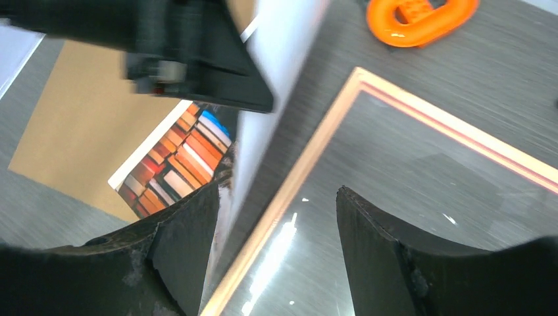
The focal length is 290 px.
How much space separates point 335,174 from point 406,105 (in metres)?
0.134

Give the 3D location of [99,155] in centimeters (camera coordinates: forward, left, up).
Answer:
(43.6, 27.9, 0.5)

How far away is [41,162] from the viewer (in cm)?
44.7

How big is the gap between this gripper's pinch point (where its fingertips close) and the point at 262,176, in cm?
25.1

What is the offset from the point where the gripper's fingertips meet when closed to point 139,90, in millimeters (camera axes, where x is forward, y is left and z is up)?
(31, 87, 61)

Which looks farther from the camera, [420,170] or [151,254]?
[420,170]

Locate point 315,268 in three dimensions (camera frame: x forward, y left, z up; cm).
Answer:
(37.3, -4.6, -14.4)

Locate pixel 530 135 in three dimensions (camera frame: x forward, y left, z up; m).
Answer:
(0.360, -0.320, 0.030)

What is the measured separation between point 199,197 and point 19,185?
50.2 centimetres

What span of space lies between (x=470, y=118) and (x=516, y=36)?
0.130 metres

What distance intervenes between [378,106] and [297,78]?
0.394 ft

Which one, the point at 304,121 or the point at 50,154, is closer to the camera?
the point at 304,121

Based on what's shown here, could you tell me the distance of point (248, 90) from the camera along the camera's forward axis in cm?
19.4

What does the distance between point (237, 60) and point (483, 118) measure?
35.0 centimetres

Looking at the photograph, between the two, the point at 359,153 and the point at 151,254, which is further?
the point at 359,153

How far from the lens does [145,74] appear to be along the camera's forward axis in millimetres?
165

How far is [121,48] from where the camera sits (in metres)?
0.151

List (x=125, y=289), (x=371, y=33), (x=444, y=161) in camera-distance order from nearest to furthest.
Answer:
(x=125, y=289), (x=444, y=161), (x=371, y=33)

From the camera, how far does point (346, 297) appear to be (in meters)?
0.363

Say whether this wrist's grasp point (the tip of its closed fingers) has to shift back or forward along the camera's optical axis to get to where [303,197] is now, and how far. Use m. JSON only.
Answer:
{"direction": "forward", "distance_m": 0.238}

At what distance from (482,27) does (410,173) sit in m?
0.226

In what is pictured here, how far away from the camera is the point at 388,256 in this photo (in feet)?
0.252

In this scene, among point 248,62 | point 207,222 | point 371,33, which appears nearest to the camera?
point 207,222

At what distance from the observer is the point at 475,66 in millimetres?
381

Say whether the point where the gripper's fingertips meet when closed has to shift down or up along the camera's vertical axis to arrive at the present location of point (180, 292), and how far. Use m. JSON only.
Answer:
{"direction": "down", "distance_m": 0.029}

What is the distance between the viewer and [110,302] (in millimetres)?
60

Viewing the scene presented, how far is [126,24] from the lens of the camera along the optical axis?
0.458 feet
